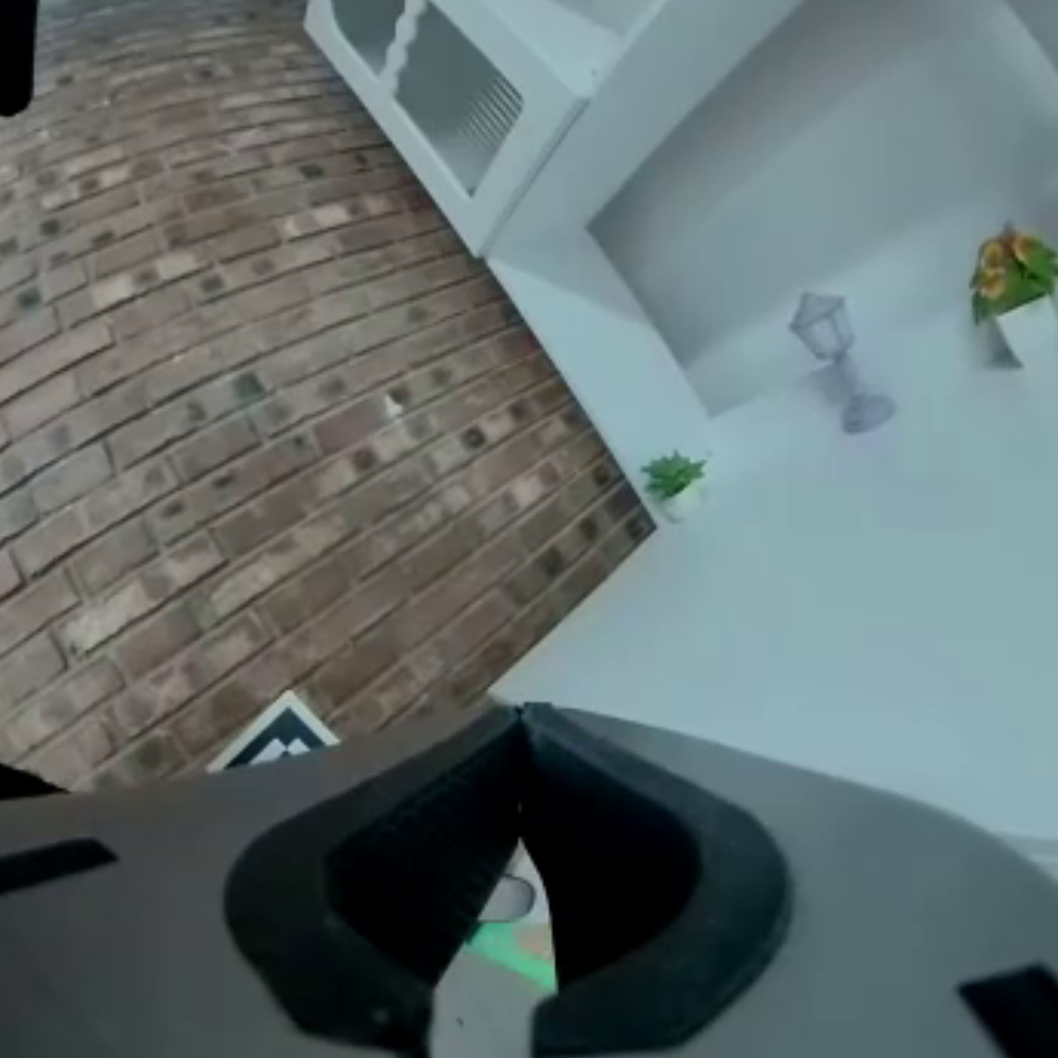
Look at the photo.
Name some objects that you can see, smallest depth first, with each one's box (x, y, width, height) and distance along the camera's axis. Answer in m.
- framed picture: [209, 690, 131, 83]; 0.223 m
- white lantern: [788, 291, 107, 141]; 0.509 m
- small green potted plant: [644, 454, 61, 67]; 0.645 m

